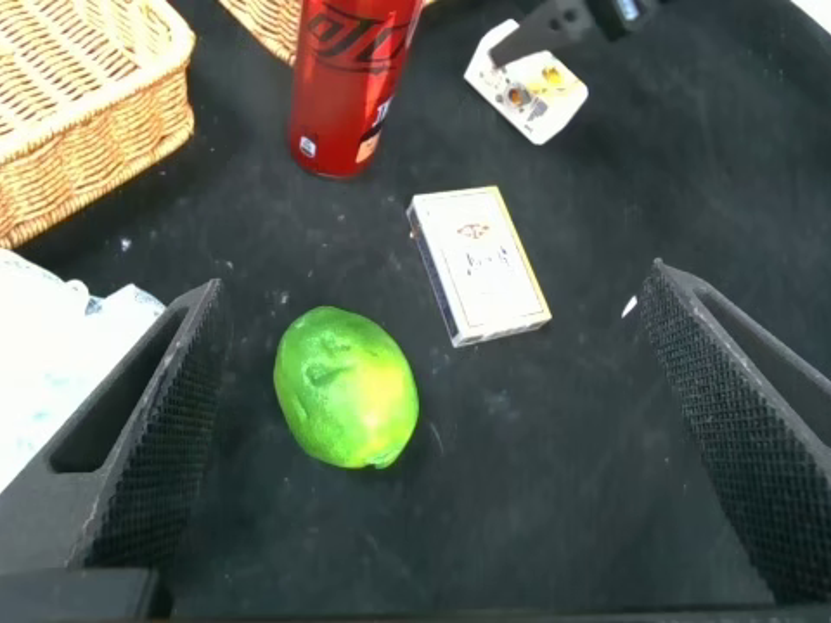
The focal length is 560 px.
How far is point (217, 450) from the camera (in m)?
0.28
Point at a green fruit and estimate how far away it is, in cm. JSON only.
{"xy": [347, 386], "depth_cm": 24.6}
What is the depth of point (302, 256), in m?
0.33
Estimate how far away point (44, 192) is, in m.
0.28
